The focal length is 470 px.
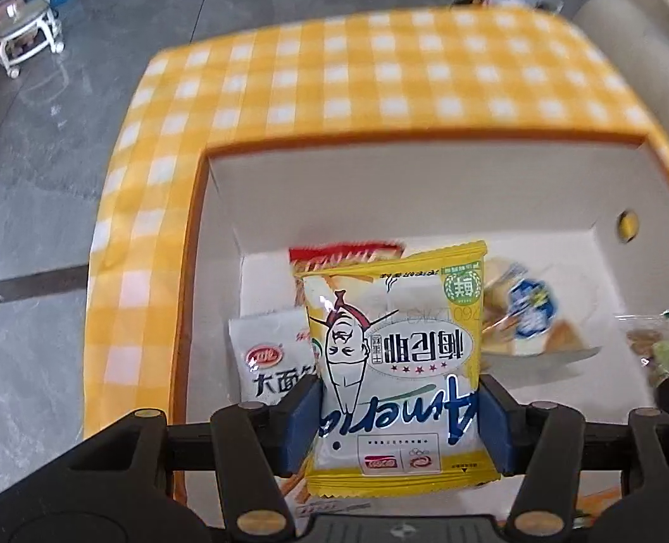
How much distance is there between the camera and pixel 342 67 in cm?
48.0

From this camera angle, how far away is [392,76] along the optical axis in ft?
1.535

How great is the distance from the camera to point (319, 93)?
457 millimetres

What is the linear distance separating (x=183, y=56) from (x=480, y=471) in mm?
553

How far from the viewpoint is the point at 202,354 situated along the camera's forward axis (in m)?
0.233

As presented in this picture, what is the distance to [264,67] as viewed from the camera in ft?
1.602

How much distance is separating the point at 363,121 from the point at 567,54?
0.976 ft

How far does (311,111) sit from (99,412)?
1.070 ft

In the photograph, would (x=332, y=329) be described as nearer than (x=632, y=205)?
Yes

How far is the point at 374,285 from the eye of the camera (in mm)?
147

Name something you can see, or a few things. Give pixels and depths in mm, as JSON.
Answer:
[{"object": "yellow snack packet", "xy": [400, 345], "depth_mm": 141}, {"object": "yellow checked cloth", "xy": [400, 66], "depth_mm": 477}, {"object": "white packet", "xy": [268, 357], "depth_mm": 268}]

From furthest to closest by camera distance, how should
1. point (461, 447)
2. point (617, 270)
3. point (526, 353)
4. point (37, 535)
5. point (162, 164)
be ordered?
point (162, 164) > point (617, 270) > point (526, 353) > point (461, 447) > point (37, 535)

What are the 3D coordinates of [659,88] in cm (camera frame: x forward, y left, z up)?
(55.8, -48.6, 28.8)

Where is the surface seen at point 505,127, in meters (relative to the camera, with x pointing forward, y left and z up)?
(0.262, -0.101, 0.088)

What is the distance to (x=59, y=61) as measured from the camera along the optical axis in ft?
4.351

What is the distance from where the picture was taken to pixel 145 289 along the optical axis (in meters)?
0.347

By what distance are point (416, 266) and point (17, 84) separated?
5.742ft

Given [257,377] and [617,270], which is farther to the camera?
[617,270]
